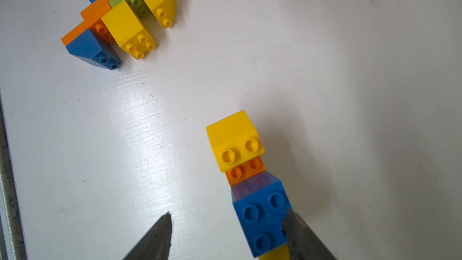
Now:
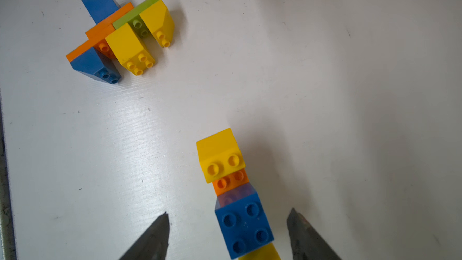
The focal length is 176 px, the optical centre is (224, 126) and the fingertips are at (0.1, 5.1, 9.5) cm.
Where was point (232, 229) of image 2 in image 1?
[254, 224]
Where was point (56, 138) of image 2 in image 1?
[57, 129]
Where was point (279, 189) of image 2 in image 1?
[296, 178]
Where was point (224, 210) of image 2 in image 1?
[244, 202]
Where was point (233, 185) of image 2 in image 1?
[248, 174]
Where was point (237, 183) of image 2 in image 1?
[253, 172]
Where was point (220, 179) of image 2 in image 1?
[235, 167]
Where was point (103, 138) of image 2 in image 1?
[105, 128]
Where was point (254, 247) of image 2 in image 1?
[281, 242]
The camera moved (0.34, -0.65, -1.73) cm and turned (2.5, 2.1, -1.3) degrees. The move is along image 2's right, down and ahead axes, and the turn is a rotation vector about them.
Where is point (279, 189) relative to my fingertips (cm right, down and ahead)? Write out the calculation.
Match in image 1: (296, 178)
Lens distortion: small
Corrected for the turn = (296, 178) rotated by (-2.5, -2.1, 1.3) degrees = (288, 187)
Disparity in x = 288 - 279 = 9 px, too small to triangulate
Depth ≈ 21.6 cm
Right of the camera ≈ 6.7 cm
Down from the camera ≈ 7.2 cm
Offset = (right, down, depth) - fingertips = (6.7, 7.2, 21.6) - (0.1, 5.1, 9.5) = (6.6, 2.1, 12.1) cm
Between the fingers? no
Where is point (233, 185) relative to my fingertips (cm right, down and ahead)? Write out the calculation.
Match in image 1: (248, 174)
Lens distortion: small
Corrected for the turn = (248, 174) rotated by (-2.5, -2.1, 1.3) degrees = (241, 183)
Disparity in x = 241 - 233 = 8 px, too small to triangulate
Depth ≈ 14.5 cm
Right of the camera ≈ 0.7 cm
Down from the camera ≈ 4.5 cm
Offset = (right, down, depth) - fingertips = (0.7, 4.5, 14.5) - (0.1, 5.1, 9.5) = (0.6, -0.6, 5.0) cm
Between the fingers? no
